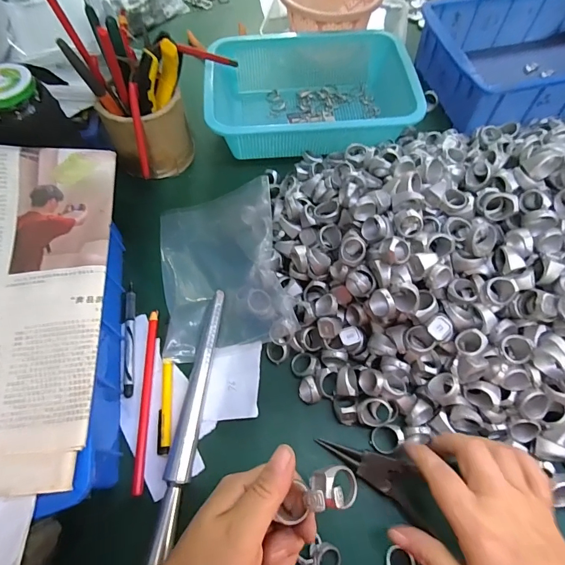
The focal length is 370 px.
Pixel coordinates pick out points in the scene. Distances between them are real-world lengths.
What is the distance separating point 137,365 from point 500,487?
31.8cm

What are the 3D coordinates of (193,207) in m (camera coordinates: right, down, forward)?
(-0.111, -0.094, 0.467)

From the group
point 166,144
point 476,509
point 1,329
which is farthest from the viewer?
point 166,144

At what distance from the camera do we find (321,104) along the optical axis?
545 millimetres

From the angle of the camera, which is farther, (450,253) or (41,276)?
(450,253)

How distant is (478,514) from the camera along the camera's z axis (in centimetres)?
23.7

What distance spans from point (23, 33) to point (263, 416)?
1.630ft

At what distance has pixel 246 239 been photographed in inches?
16.97

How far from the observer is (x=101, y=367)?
0.358 m

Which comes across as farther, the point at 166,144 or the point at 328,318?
the point at 166,144

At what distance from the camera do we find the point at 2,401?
263 mm

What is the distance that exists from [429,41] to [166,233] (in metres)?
0.465

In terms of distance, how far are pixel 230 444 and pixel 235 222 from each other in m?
0.244

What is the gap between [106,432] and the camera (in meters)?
0.336

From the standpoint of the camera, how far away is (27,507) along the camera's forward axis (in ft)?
0.788

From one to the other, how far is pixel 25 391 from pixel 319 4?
66.0 cm

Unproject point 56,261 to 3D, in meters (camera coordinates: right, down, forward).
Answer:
(-0.185, -0.017, 0.305)

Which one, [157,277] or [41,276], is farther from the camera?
[157,277]

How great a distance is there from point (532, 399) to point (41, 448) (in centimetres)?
37.6

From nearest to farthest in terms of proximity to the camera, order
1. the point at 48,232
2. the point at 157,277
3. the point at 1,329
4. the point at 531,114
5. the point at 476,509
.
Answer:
the point at 476,509 → the point at 1,329 → the point at 48,232 → the point at 157,277 → the point at 531,114

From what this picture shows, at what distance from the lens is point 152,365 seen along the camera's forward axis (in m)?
0.369

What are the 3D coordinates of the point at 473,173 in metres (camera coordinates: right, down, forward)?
(0.194, -0.111, 0.381)

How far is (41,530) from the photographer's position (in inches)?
9.54
